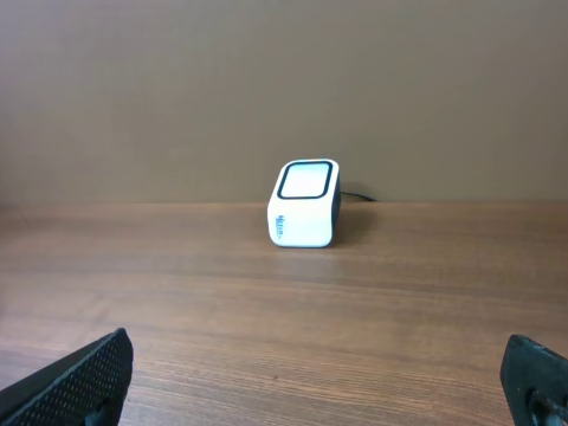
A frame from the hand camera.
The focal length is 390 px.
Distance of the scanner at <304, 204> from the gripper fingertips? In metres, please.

About 0.419 metres

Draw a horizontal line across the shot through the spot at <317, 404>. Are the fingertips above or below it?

Above

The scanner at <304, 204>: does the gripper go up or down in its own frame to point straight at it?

Down

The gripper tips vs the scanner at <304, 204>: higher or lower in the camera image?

Lower

